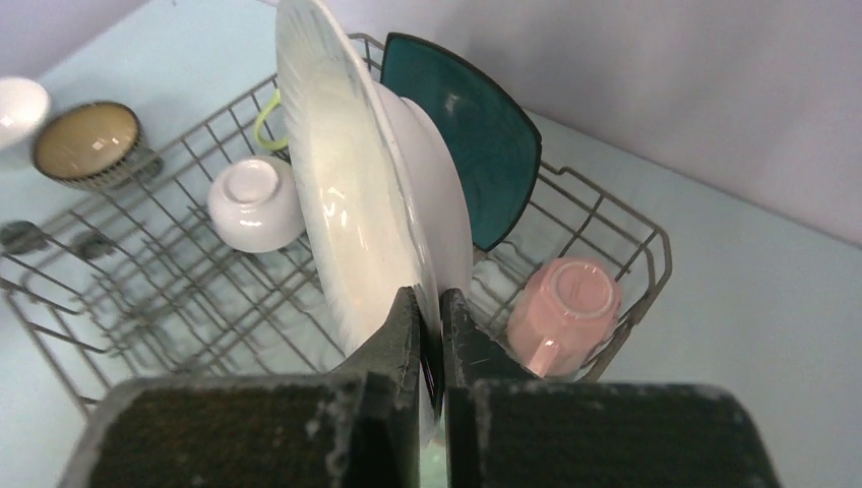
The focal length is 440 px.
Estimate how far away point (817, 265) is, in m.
0.48
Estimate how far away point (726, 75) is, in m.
0.41
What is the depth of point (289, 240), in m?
0.47
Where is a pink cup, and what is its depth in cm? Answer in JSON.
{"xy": [564, 315], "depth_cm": 32.5}
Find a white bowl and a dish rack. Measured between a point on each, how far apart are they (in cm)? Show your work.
White bowl: at (252, 200), depth ≈ 43.7 cm
Dish rack: at (138, 300), depth ≈ 45.0 cm
Gap across the image ≈ 16.1 cm
Depth gap = 45.0 - 43.7 = 1.3 cm
Total distance = √(gap across the image² + depth gap²) = √(16.1² + 1.3²) = 16.2 cm
